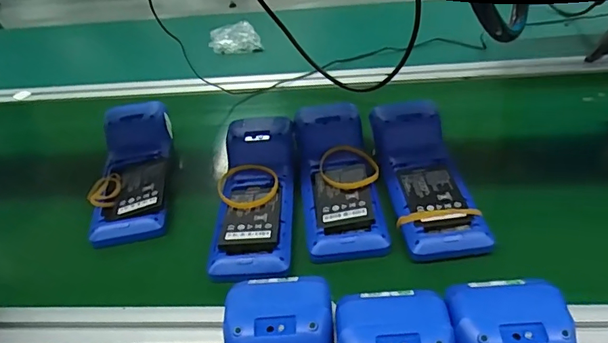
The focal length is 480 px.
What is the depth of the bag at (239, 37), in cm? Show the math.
Endpoints: (208, 45), (260, 37)
Real span ~ 9.9 cm
Span in pixels = sqrt((260 - 208)**2 + (45 - 37)**2) = 53 px
Depth = focal length * real span / span in pixels = 480 * 9.9 / 53 = 89.7 cm
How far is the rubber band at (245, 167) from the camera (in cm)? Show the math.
Endpoints: (217, 187), (279, 187)
Real span ~ 6.9 cm
Span in pixels = 279 - 217 = 62 px
Depth = focal length * real span / span in pixels = 480 * 6.9 / 62 = 53.4 cm
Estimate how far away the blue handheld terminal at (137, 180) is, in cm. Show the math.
Endpoints: (137, 103), (124, 243)
Real span ~ 17.0 cm
Span in pixels = sqrt((137 - 124)**2 + (243 - 103)**2) = 141 px
Depth = focal length * real span / span in pixels = 480 * 17.0 / 141 = 57.9 cm
